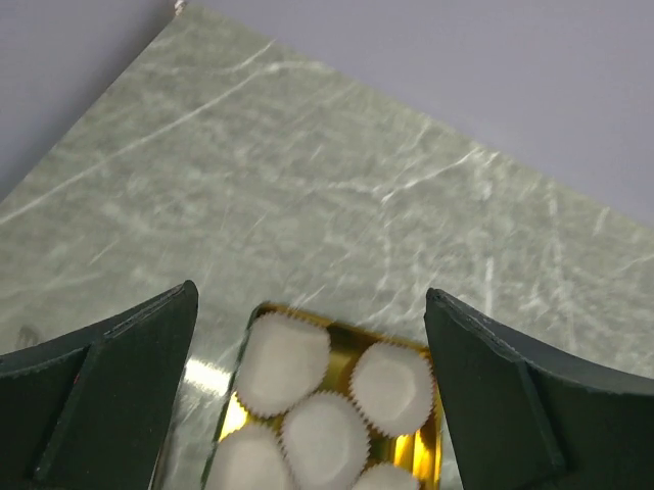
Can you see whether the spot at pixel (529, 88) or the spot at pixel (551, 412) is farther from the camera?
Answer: The spot at pixel (529, 88).
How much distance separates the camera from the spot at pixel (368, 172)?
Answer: 0.467 metres.
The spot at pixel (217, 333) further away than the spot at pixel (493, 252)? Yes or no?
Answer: No.
